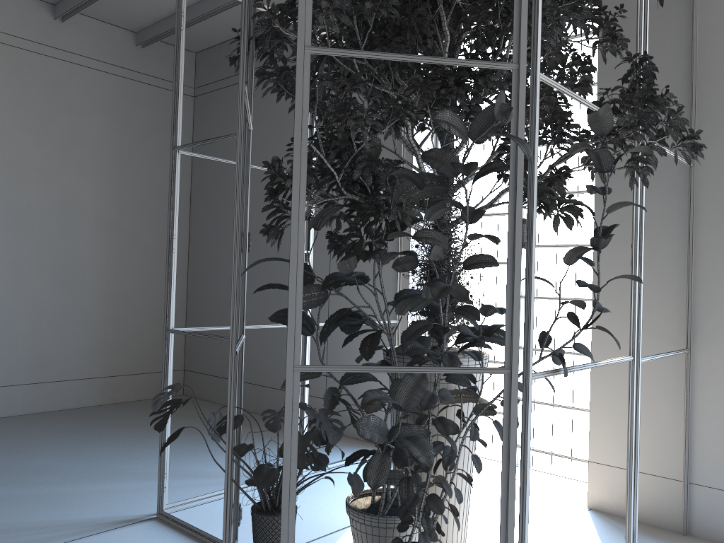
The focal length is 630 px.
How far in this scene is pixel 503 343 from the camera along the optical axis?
2.97m

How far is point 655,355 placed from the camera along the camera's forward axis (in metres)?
3.35

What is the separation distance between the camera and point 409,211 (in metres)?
2.99

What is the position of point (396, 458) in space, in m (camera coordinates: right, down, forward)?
(0.13, 0.72, 2.42)

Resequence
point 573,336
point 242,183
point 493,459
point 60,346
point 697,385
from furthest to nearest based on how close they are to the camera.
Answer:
point 60,346
point 493,459
point 697,385
point 242,183
point 573,336

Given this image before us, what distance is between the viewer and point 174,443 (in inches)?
218

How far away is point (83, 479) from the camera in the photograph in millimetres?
4474

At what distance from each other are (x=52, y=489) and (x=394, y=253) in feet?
9.82

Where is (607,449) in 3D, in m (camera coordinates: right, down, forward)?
(1.62, 1.17, 4.14)

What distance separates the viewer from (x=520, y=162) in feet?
7.39

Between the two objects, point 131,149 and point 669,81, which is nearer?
point 669,81

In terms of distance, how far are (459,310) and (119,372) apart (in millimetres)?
5945

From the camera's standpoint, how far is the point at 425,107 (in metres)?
3.10

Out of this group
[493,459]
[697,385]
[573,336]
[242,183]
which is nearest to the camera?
[573,336]

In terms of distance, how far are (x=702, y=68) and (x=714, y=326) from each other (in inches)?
61.9

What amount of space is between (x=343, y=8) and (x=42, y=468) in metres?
4.07

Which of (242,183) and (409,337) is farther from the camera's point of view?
(242,183)

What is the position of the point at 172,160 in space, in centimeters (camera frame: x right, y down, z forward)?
(-116, -68, 384)

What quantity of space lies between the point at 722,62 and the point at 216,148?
548cm

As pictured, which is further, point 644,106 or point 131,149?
point 131,149

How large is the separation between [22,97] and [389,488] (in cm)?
566

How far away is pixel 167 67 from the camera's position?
25.2 feet

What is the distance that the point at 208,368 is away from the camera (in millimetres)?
7525
